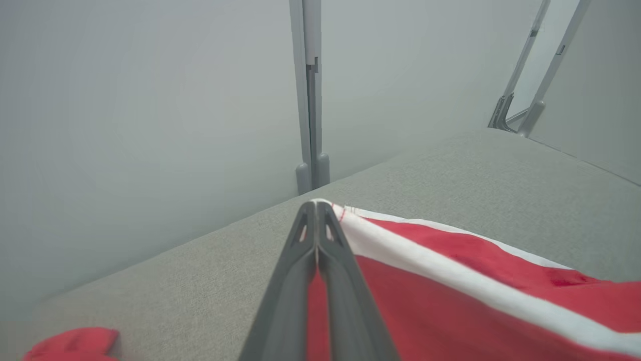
The depth of the spot at <559, 84> is 85.1cm.
The depth of the spot at <351, 27> is 54.1cm.
Straight-line distance, the spot at <351, 27> to the spot at <429, 48>: 28.0cm.
Comparing the spot at <71, 153> and the spot at <282, 167>, the more distant object is the spot at <282, 167>.
